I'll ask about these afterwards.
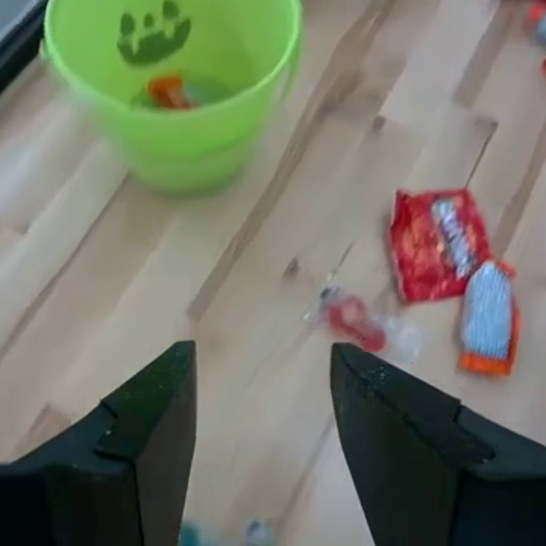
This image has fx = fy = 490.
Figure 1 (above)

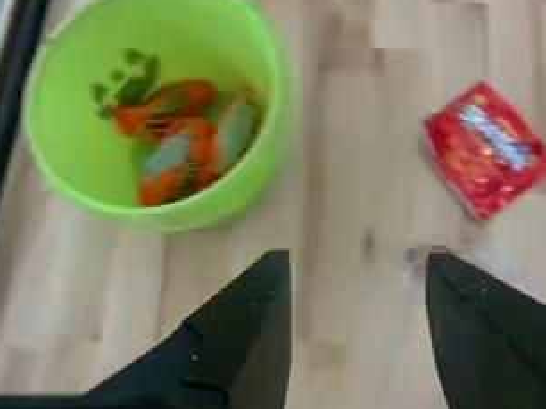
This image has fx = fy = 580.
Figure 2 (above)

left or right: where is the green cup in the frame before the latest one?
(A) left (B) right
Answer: (A) left
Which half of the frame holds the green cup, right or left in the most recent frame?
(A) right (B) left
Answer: (B) left
